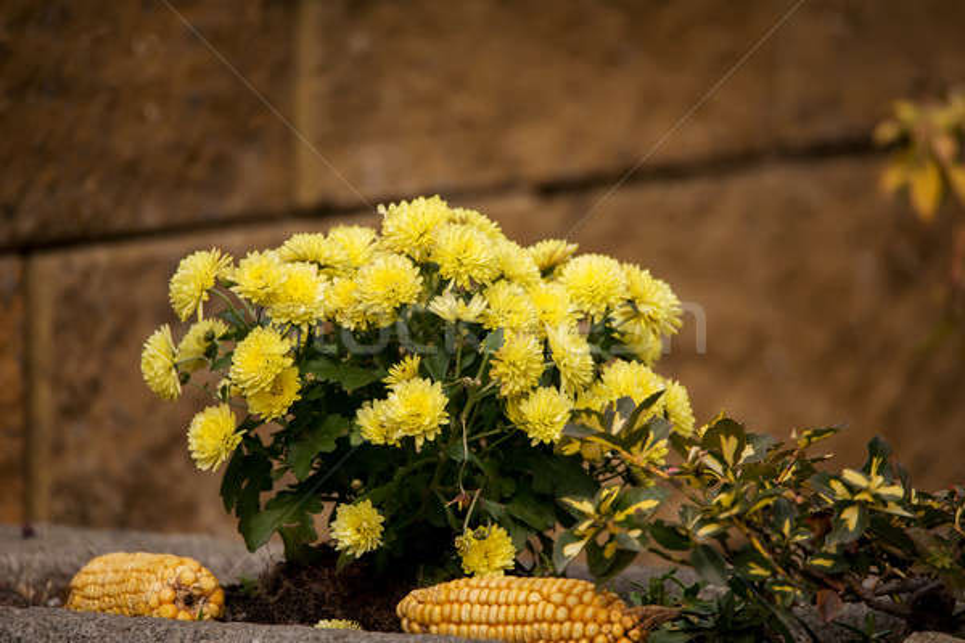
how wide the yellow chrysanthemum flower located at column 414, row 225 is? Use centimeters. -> 5.3 cm
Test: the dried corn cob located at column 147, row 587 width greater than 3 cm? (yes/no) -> Yes
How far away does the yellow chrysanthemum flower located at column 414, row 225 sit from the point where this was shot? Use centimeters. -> 109.6 cm
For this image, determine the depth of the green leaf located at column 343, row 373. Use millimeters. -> 1077 mm
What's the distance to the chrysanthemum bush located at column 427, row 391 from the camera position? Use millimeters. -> 1035 mm
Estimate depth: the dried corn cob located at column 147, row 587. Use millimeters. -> 1108 mm
